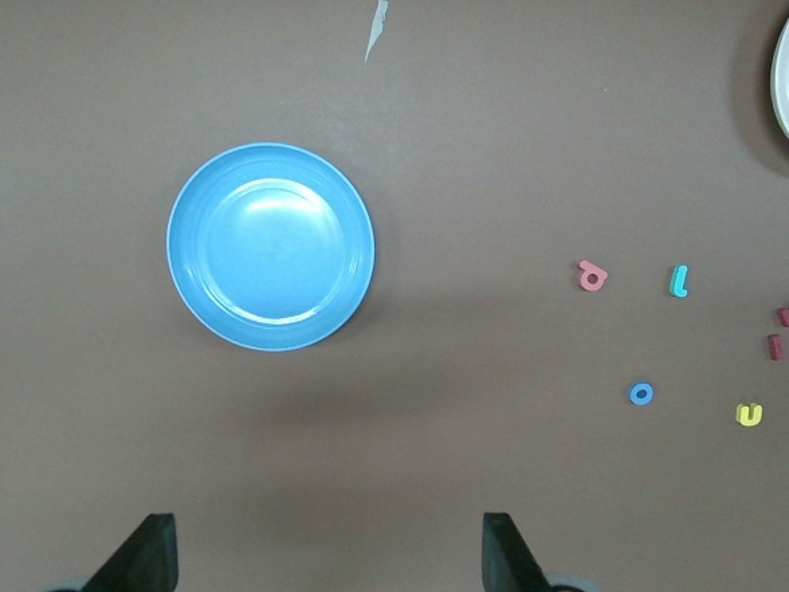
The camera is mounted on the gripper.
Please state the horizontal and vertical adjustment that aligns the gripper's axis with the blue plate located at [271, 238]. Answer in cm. 8.1 left / 12.0 up
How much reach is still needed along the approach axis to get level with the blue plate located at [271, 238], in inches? 14.2
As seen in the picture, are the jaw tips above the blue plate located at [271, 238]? no
